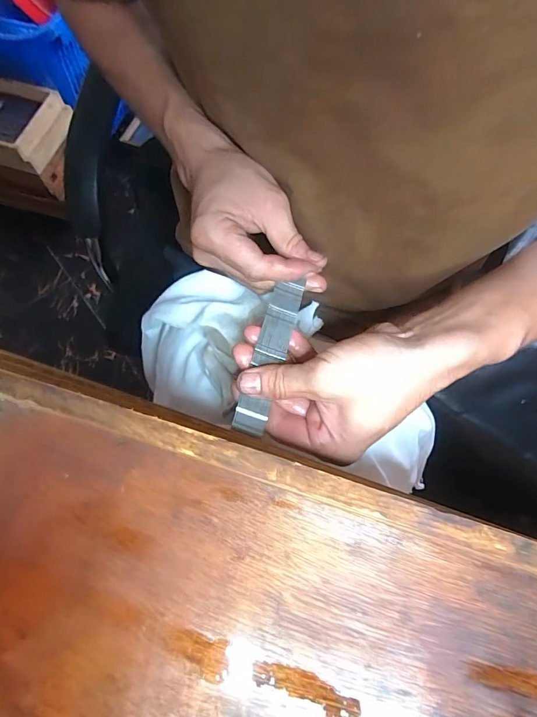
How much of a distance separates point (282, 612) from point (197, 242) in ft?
0.762

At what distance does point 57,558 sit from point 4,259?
49.12 inches

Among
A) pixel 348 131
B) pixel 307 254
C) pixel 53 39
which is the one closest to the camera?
pixel 348 131

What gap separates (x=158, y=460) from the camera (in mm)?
217

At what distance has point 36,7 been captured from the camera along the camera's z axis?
1.020 m

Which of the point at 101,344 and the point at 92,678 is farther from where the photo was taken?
the point at 101,344

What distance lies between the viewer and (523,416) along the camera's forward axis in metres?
0.633

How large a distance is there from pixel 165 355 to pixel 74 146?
0.962 feet

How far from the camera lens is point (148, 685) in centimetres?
18.1

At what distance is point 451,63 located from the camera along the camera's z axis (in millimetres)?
207

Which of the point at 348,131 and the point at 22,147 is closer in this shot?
the point at 348,131

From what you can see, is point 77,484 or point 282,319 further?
point 282,319

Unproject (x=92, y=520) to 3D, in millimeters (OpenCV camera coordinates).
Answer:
(-90, 83, 207)

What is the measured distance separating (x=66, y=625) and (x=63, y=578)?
0.79 inches

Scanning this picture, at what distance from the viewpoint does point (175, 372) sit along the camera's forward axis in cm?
41.8

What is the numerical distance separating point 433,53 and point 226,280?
0.839 ft

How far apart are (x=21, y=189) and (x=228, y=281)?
40.97 inches

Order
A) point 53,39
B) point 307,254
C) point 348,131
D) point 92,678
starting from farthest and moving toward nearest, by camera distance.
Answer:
point 53,39
point 307,254
point 348,131
point 92,678

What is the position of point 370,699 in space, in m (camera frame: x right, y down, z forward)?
(0.046, 0.154, 0.182)

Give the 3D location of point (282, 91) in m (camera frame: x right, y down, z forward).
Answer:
(0.009, -0.169, 0.255)

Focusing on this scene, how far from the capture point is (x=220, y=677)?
0.183 metres

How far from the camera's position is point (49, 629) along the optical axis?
18.8 cm

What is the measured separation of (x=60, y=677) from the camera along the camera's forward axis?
0.182 meters
